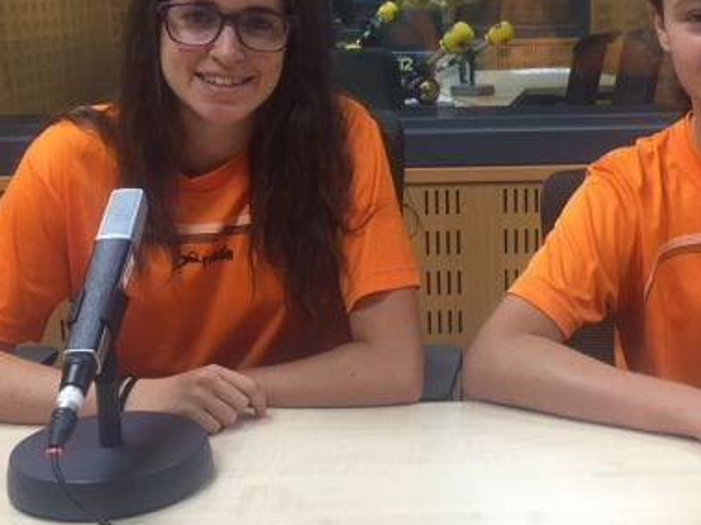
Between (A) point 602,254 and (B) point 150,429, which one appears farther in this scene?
(A) point 602,254

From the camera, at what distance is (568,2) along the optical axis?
184 inches

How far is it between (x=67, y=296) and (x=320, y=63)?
1.52ft

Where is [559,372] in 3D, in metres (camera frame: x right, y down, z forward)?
(0.23, 0.12, 1.18)

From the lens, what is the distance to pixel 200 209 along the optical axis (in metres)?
1.47

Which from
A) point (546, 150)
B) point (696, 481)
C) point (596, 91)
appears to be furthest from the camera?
point (596, 91)

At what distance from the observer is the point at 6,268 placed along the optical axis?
141 centimetres

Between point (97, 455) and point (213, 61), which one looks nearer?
point (97, 455)

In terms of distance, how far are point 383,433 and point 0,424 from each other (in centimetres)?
43

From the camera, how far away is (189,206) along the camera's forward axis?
4.82 ft

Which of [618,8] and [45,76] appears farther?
[618,8]

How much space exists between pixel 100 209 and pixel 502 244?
1168mm

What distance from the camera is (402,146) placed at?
5.37ft

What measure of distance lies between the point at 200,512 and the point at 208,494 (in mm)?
39

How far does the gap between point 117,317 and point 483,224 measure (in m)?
1.53

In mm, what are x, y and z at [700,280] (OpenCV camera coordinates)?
(456, 23, 1369)

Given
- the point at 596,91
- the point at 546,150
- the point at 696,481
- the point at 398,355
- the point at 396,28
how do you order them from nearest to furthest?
the point at 696,481 → the point at 398,355 → the point at 546,150 → the point at 596,91 → the point at 396,28

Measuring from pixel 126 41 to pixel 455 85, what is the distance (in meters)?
2.33

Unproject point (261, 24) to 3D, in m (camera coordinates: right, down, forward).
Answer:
(-0.11, -0.30, 1.39)

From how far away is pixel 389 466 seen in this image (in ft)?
3.57

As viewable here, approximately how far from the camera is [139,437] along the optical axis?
3.61 ft

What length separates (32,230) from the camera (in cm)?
143

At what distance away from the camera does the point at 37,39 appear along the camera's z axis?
11.1 feet
